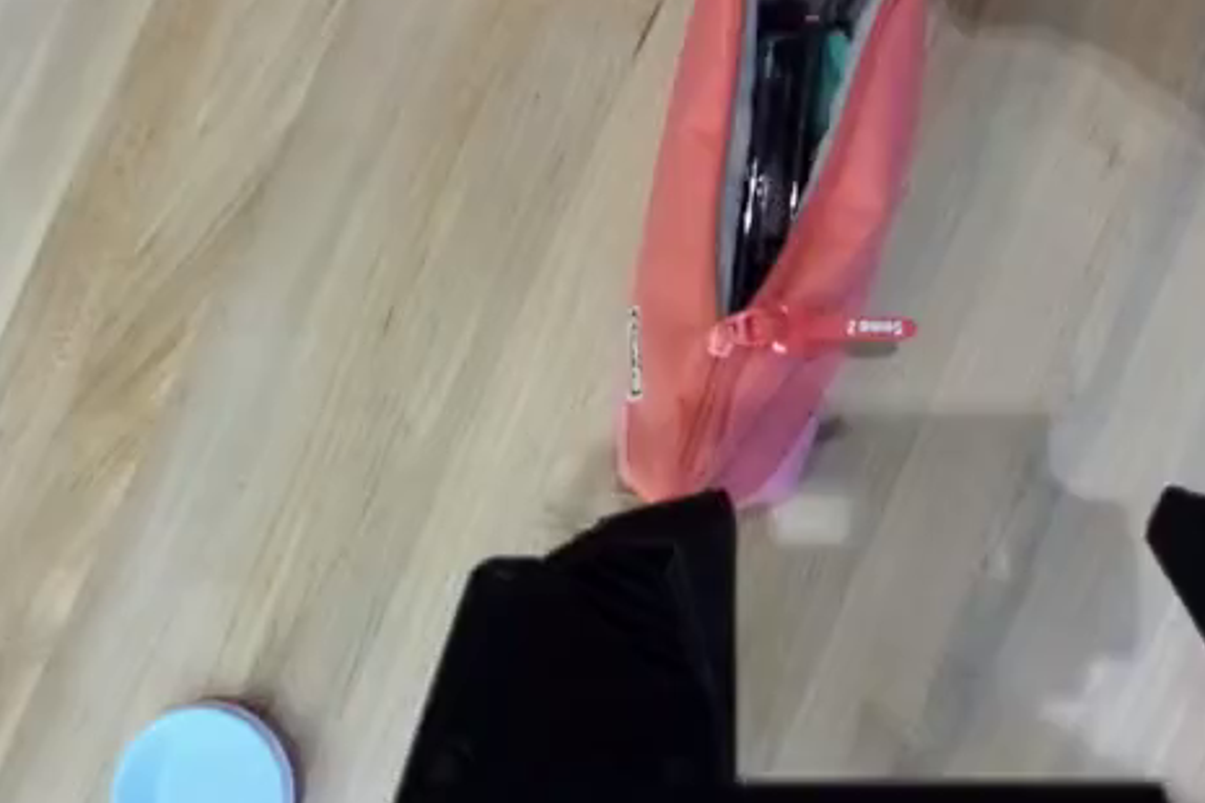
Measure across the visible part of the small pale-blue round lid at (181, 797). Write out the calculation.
Physical size ~ 8.5 cm
Edges: (110, 797), (299, 797)
Size in the image = 299 - 110 = 189 px
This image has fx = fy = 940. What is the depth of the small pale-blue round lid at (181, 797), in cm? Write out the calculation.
Distance = focal length * physical size / size in the image = 940 * 8.5 / 189 = 42.3 cm
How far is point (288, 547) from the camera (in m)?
0.43
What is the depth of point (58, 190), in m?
0.45
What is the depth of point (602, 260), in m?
0.42
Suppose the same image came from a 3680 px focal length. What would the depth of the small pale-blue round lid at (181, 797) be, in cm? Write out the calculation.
Distance = focal length * physical size / size in the image = 3680 * 8.5 / 189 = 165.5 cm
